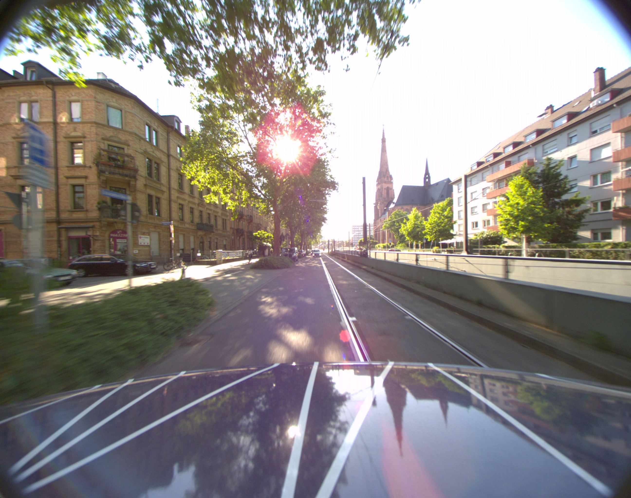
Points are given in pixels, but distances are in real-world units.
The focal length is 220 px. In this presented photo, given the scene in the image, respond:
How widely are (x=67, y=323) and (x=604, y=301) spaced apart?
16243 mm

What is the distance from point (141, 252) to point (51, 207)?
695 centimetres

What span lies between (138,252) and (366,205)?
20499 mm

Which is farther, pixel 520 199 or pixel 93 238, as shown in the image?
pixel 520 199

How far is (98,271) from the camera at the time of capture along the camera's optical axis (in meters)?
14.3

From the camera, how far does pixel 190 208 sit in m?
27.9

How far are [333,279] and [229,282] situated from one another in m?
5.33

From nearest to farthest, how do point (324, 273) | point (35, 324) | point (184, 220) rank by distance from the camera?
1. point (35, 324)
2. point (324, 273)
3. point (184, 220)

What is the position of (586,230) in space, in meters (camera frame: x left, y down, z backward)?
(-30.34, -2.38, -24.90)

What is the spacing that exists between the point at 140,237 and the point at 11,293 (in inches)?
846

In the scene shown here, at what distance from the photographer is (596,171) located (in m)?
24.0

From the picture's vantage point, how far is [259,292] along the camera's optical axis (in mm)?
8906

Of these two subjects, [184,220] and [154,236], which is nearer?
[154,236]

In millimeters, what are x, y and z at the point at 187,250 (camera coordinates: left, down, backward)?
(15812, -170, -27079)

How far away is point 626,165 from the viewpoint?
21636 millimetres

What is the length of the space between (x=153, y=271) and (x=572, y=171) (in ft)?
145

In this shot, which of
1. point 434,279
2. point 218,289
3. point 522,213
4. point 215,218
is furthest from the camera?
point 215,218

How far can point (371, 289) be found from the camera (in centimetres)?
893

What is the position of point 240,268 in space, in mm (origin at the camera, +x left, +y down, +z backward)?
(6365, 1425, -18425)

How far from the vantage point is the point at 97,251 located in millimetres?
18182

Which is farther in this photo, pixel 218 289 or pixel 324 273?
pixel 324 273

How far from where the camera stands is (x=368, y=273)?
13.2 meters

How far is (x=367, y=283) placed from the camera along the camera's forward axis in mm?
10134
